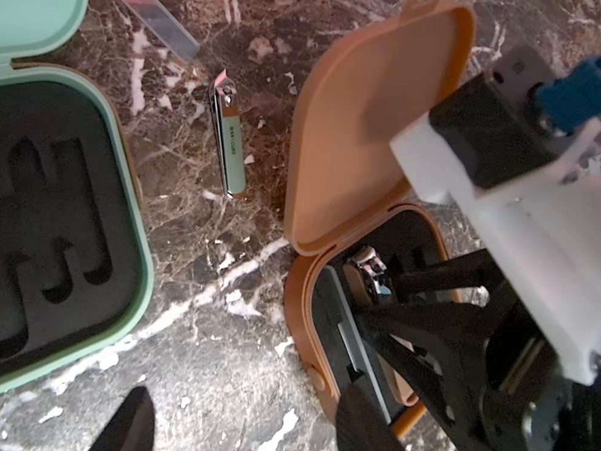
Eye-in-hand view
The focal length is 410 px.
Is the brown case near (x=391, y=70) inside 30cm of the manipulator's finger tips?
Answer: yes
